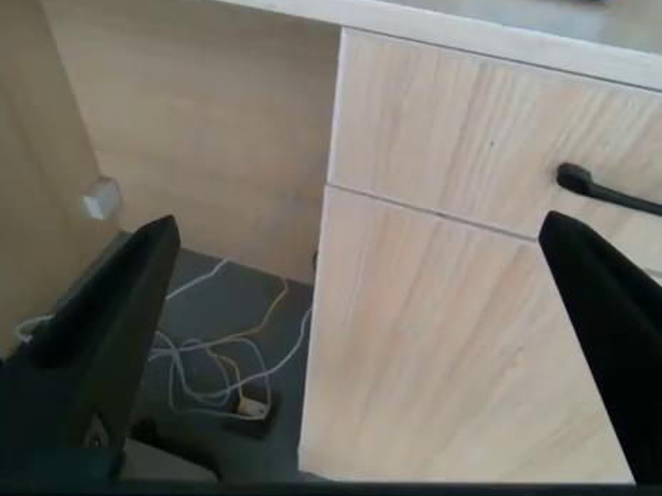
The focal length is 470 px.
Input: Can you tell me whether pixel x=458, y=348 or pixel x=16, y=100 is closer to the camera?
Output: Pixel x=458, y=348.
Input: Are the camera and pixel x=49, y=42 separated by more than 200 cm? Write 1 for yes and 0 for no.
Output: 0
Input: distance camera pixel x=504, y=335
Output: Around 43.4 cm.
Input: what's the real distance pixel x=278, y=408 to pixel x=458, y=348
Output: Around 78.6 cm.
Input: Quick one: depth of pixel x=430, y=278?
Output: Around 40.4 cm.
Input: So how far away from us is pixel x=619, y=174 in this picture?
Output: Around 28.7 cm.
